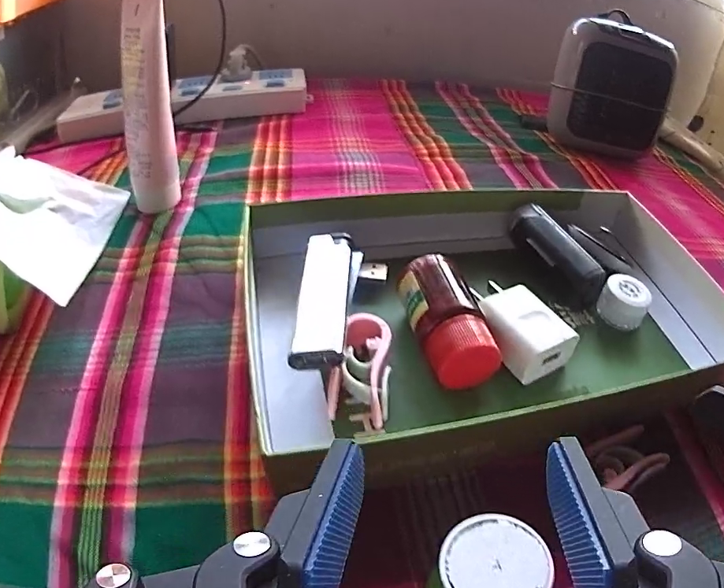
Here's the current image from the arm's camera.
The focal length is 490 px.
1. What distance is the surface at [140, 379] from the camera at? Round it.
Roughly 20 cm
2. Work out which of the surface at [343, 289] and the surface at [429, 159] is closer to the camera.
The surface at [343, 289]
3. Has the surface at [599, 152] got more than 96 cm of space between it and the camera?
No
